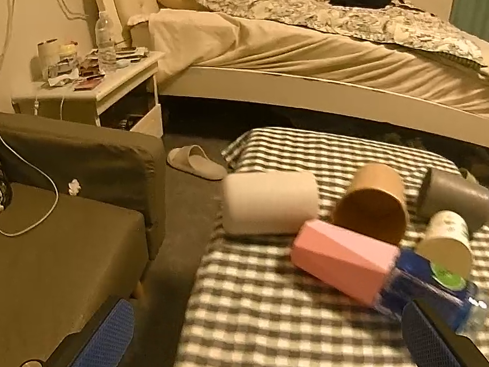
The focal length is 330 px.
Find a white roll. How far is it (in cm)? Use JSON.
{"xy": [259, 201], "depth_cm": 33.9}
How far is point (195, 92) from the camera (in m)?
1.304
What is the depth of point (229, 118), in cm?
165.7
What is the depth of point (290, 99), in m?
1.274
